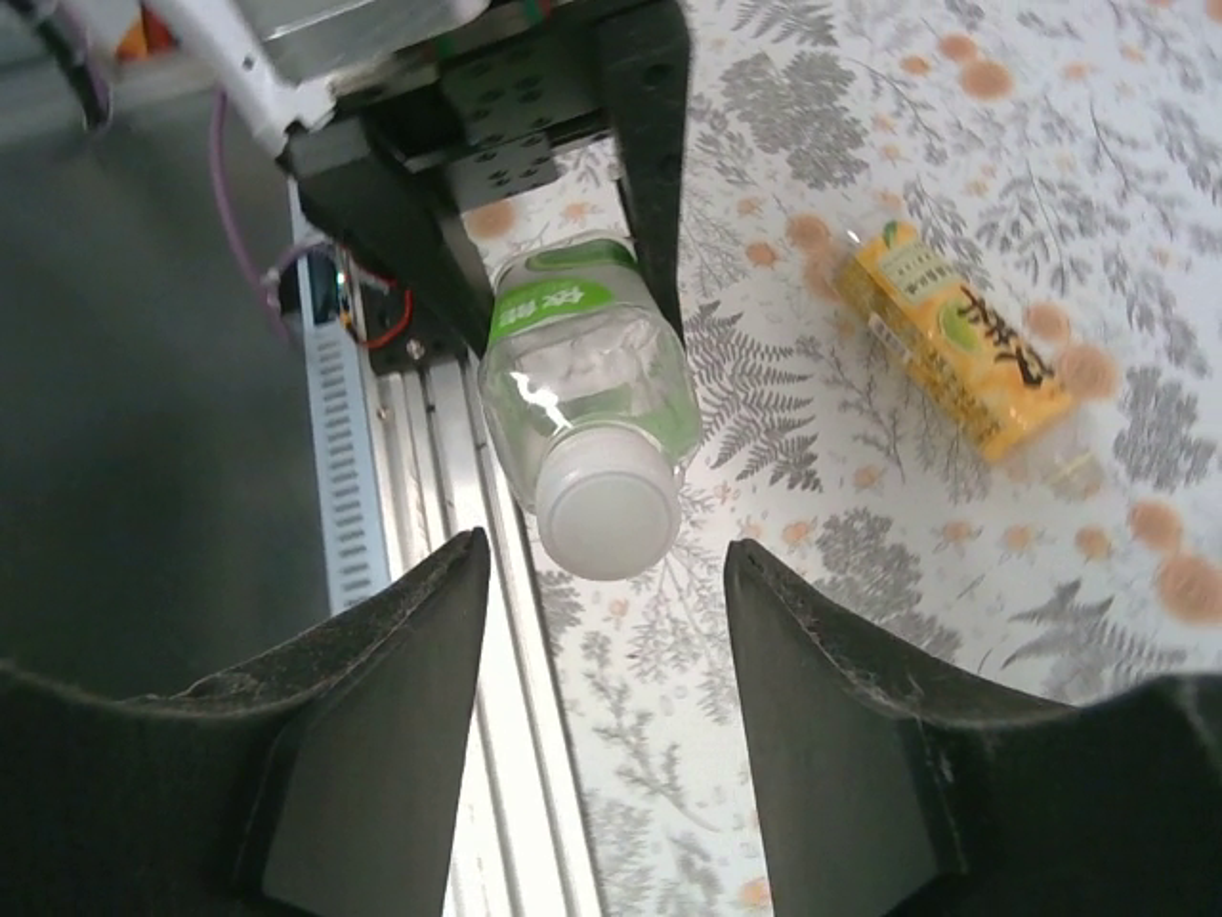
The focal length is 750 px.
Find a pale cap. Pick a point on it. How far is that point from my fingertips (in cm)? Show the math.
Where the fingertips would meet: pixel (605, 552), depth ≈ 14.9 cm
Pale cap: pixel (608, 522), depth ≈ 16.4 cm
Forward = object depth - fingertip depth = 16.4 - 14.9 = 1.5 cm
Right of the fingertips ≈ 0.0 cm
Down from the fingertips ≈ -0.5 cm
Total distance = √(forward² + right² + down²) = √(1.5² + 0.0² + (-0.5)²) = 1.6 cm
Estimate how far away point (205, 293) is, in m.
0.59
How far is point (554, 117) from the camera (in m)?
0.22
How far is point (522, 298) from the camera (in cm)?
22.6
